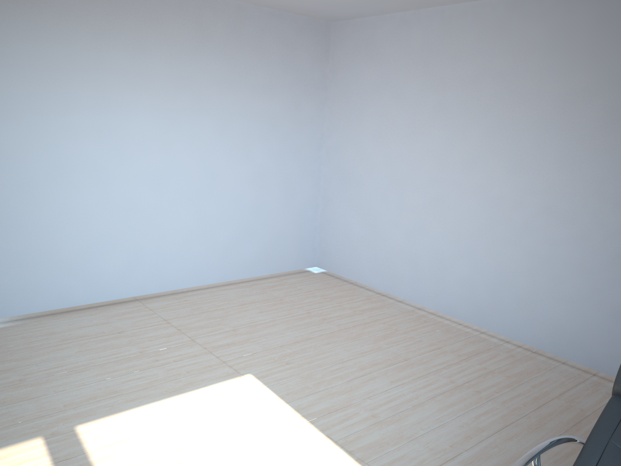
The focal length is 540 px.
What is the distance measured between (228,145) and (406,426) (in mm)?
3413

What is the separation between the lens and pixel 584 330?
425 centimetres

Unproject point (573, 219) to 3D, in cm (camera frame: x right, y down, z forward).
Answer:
(208, -11, 425)

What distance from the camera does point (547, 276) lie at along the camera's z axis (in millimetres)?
4448

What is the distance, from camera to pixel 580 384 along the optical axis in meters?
4.04

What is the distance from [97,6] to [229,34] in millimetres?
1287

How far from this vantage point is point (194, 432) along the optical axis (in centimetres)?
313

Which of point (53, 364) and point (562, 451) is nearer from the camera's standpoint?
point (562, 451)

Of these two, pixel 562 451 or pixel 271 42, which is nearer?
pixel 562 451

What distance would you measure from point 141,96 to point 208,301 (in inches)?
80.6

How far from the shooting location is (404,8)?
17.1ft

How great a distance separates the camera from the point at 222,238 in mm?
5772

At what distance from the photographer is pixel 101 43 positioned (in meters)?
4.61

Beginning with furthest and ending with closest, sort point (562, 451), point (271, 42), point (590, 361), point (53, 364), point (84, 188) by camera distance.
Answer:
point (271, 42), point (84, 188), point (590, 361), point (53, 364), point (562, 451)

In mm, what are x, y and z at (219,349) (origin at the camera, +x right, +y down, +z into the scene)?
(-726, 923, 4276)

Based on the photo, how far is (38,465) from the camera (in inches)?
109

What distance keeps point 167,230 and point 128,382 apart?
198 cm

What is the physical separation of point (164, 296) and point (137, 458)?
268 centimetres

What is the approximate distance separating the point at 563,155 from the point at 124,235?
389cm

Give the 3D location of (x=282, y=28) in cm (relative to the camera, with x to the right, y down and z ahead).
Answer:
(-29, -218, 575)

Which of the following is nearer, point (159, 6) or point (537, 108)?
point (537, 108)

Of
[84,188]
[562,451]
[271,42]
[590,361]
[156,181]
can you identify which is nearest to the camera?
[562,451]

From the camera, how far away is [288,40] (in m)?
5.82
